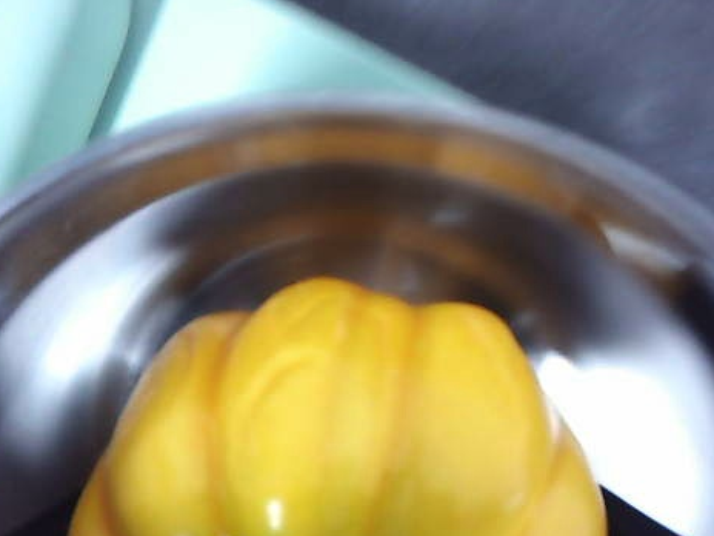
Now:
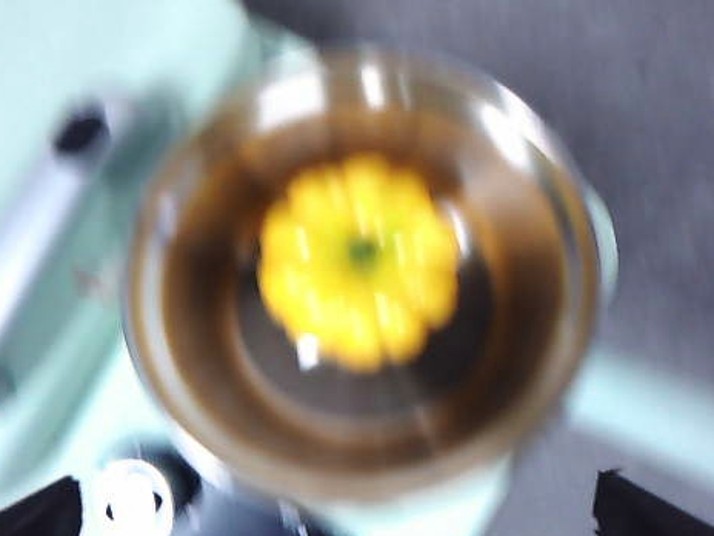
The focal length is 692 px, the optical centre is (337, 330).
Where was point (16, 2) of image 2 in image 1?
out of view
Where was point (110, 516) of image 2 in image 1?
out of view
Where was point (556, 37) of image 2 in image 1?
out of view
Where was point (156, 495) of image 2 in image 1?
out of view
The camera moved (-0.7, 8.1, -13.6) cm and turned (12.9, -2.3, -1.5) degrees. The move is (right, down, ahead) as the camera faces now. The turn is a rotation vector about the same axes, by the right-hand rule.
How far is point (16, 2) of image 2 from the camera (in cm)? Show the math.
Match in image 1: out of view, so can't triangulate
Depth by eye ≈ 28.3 cm
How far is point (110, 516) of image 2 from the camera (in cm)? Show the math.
Match in image 1: out of view, so can't triangulate
Depth by eye ≈ 29.2 cm
